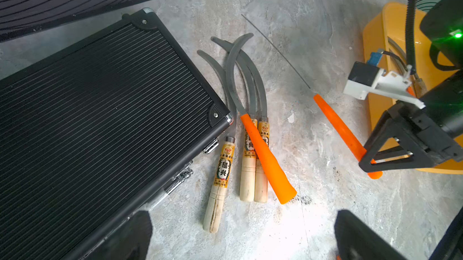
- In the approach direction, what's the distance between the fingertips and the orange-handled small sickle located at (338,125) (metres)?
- 0.199 m more.
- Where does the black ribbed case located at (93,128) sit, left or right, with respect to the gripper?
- Looks like left.
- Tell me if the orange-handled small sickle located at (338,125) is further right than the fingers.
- yes
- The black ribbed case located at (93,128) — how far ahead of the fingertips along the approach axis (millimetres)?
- That'd be 132 mm.
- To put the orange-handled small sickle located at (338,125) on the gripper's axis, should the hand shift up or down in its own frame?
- You'd move down.
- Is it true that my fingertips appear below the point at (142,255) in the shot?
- No.
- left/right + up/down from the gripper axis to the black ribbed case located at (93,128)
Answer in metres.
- It's 0.180 m left and 0.033 m down.
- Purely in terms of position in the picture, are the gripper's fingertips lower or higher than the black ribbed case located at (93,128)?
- In the picture, the gripper's fingertips appear lower than the black ribbed case located at (93,128).
